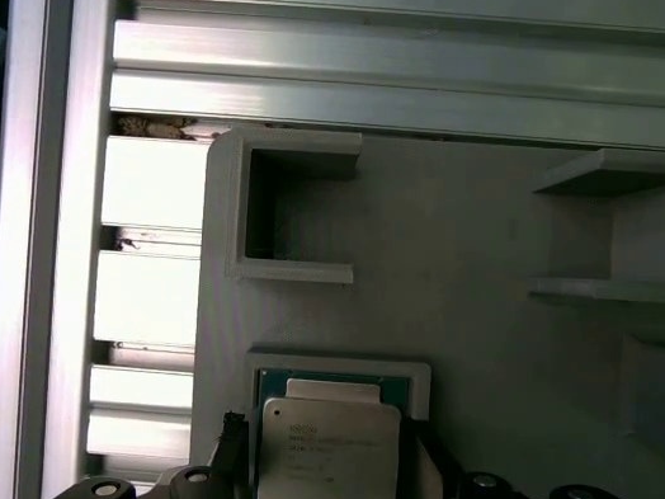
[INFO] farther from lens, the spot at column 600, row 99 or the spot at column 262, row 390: The spot at column 600, row 99.
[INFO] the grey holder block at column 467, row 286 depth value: 0.167 m.
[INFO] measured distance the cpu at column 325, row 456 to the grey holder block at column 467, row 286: 0.070 m.
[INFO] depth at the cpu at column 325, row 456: 0.149 m.
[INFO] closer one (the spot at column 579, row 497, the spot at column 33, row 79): The spot at column 579, row 497.
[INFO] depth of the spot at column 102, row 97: 0.170 m.
